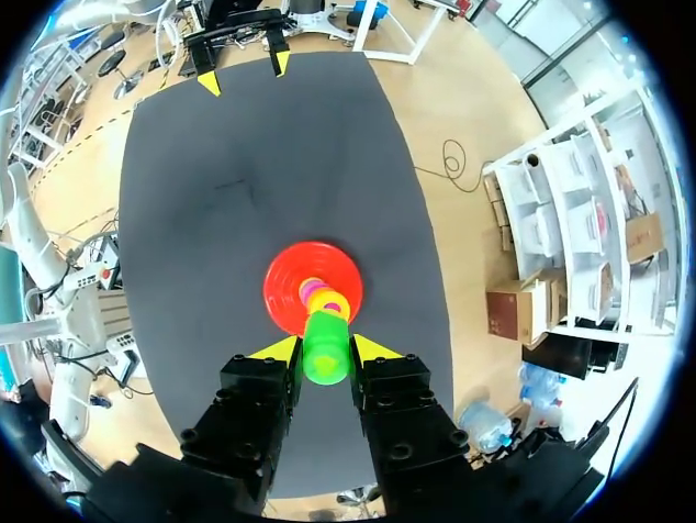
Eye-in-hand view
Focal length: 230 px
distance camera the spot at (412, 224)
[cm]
44.4 centimetres
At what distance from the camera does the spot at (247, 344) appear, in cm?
38.4 centimetres
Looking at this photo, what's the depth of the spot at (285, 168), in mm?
406 millimetres
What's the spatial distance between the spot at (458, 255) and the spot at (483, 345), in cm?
66.8 centimetres
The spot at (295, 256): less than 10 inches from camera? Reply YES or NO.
NO
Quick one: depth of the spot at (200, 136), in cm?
37.5 centimetres
